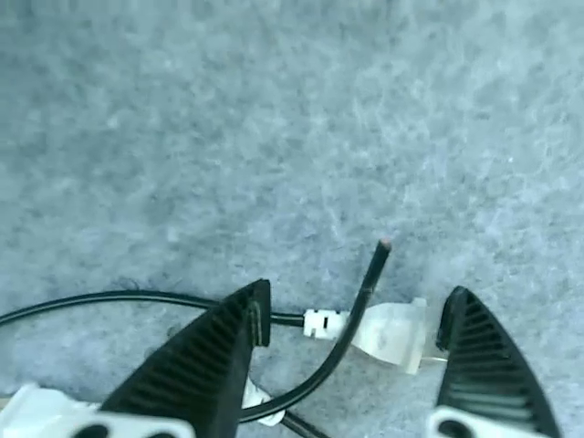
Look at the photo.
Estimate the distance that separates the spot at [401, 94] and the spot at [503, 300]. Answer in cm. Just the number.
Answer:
7.8
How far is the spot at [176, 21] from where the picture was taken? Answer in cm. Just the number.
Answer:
10.3
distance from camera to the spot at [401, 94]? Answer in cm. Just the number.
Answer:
10.9
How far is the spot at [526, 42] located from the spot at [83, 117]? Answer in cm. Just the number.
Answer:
11.8
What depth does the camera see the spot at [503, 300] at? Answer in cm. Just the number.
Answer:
13.7
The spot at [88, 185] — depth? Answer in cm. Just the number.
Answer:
12.2
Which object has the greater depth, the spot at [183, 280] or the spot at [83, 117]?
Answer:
spot at [183, 280]
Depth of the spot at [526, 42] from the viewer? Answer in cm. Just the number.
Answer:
10.3
